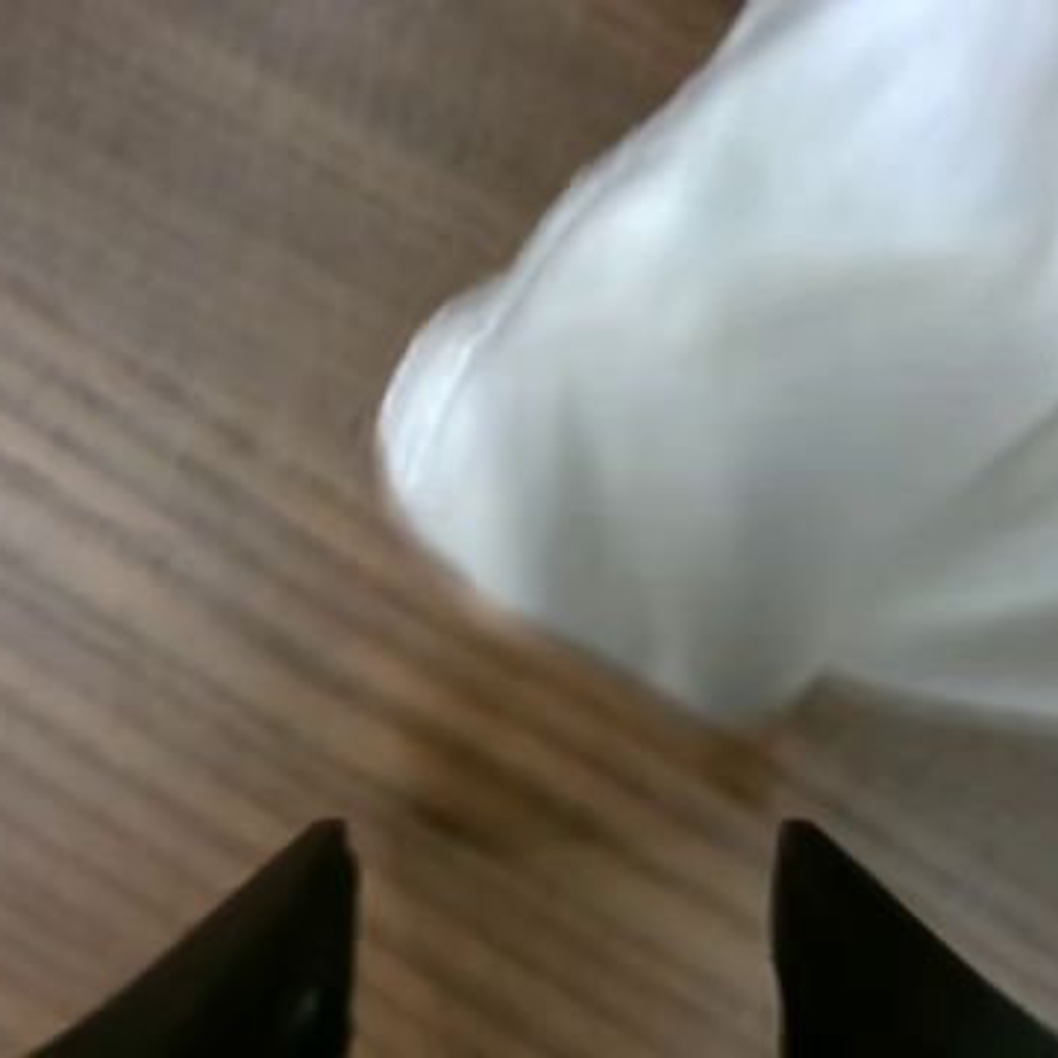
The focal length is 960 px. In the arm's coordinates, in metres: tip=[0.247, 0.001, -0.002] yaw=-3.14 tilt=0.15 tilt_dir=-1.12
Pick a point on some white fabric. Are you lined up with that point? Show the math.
White fabric: at (965, 395)
Going straight down, the gripper lands at: (569, 802)
Gap right in the image ≈ 0.036 m
Gap up in the image ≈ 0.047 m
Image right, in the arm's axes = (cos(yaw), sin(yaw)) = (cos(-3.14), sin(-3.14)) = (-1.000, -0.002)
Image up, in the arm's axes = (-sin(yaw), cos(yaw)) = (0.002, -1.000)
Move = gap right × image right + gap up × image up = 0.036 × (-1.000, -0.002) + 0.047 × (0.002, -1.000) = (-0.036, -0.047) m
New position = tip + move = (0.247, 0.001) + (-0.036, -0.047) = (0.211, -0.046) m
Length of the move = √((-0.036)² + (-0.047)²) = 0.059 m
Lined up (within 0.02 m)? 0.059 ≥ 0.02, so no
